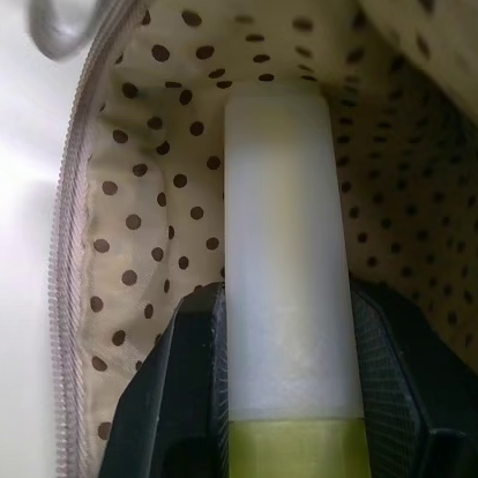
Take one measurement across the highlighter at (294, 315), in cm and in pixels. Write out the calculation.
Real size ~ 2.3 cm
Opposite edges: (228, 317), (352, 315)
Size in pixels = sqrt((352 - 228)**2 + (317 - 315)**2) = 124 px
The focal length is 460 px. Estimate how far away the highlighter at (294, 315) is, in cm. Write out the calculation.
Distance from the camera = focal length * real size / size in pixels = 460 * 2.3 / 124 = 8.5 cm
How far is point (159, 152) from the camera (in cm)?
10.9
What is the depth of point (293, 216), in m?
0.089
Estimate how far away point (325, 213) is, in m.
0.089
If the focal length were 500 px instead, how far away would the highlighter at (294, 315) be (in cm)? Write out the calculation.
Distance from the camera = focal length * real size / size in pixels = 500 * 2.3 / 124 = 9.3 cm
